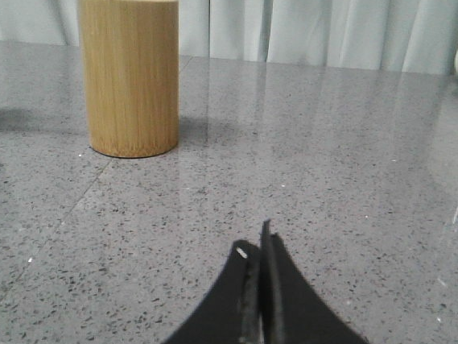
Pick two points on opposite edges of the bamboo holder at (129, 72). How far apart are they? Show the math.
Physical size ~ 7.8 cm
Edge pixels: (83, 73), (179, 73)
Apparent size = 179 - 83 = 96 px
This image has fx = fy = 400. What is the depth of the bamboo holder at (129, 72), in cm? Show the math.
Distance from the camera = focal length * physical size / apparent size = 400 * 7.8 / 96 = 32.5 cm
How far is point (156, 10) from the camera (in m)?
0.31
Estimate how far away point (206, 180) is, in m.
0.32
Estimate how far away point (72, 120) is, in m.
0.42
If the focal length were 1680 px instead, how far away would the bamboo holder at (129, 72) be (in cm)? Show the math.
Distance from the camera = focal length * physical size / apparent size = 1680 * 7.8 / 96 = 136.5 cm
